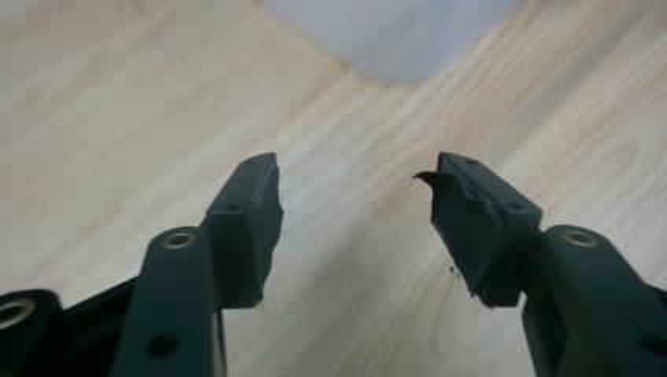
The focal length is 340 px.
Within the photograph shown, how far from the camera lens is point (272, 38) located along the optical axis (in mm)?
190

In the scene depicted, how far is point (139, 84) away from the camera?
0.591 feet

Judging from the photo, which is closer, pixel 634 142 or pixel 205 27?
pixel 634 142

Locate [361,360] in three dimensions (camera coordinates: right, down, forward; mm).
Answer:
(10, 60, 119)

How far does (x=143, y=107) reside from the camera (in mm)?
173

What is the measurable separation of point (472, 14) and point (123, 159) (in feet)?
0.65

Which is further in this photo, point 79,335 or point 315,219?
point 315,219

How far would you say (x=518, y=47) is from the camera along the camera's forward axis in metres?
0.18

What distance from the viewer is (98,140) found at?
0.17m

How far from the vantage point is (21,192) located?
0.511ft

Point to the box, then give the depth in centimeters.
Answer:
(394, 32), 18.5 centimeters

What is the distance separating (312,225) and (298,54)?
0.320 feet

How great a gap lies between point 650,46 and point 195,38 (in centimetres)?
24.1

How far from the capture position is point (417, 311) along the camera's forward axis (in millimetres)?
125

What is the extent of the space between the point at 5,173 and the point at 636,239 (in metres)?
0.28

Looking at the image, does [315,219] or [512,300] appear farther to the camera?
[315,219]

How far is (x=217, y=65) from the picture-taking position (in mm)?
183

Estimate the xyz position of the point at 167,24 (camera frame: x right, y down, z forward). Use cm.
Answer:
(-9.8, -9.7, 20.0)
